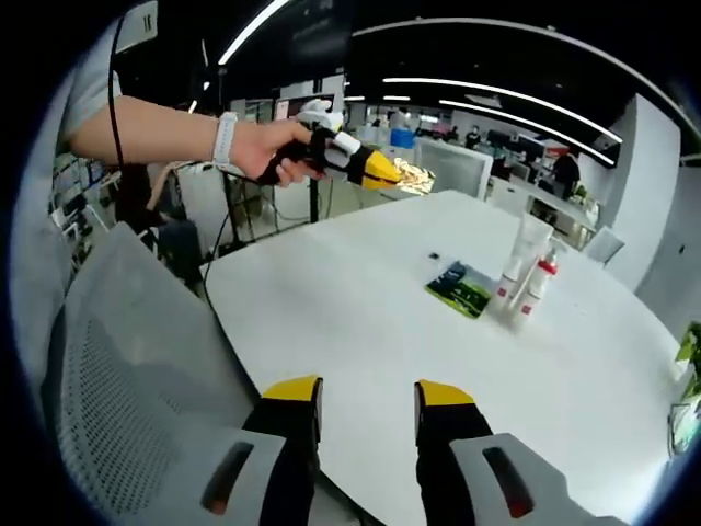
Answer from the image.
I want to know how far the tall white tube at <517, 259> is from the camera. Approximately 0.326 m.
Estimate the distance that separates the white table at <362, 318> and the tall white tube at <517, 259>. Somewhere around 0.275 m.
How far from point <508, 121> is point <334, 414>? The distance is about 6.252 m.
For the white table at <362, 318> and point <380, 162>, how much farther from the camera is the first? Estimated 0.089 m.
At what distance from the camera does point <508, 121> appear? 3.798 m, roughly.
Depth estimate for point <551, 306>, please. Depth: 0.406 m.
